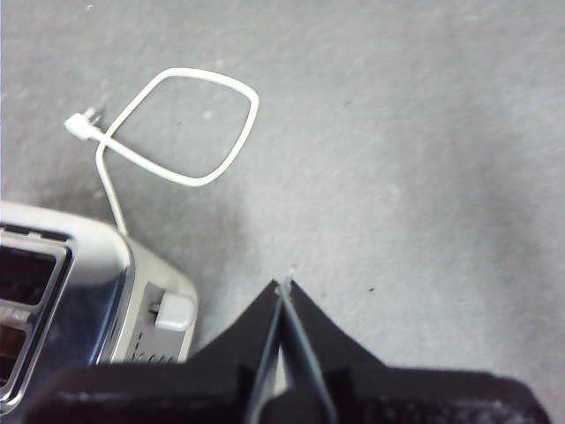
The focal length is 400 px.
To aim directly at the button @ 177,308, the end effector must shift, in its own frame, down.
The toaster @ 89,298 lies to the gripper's left.
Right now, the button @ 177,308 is 20 centimetres from the gripper tips.
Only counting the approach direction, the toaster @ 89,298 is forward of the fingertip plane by 12 centimetres.
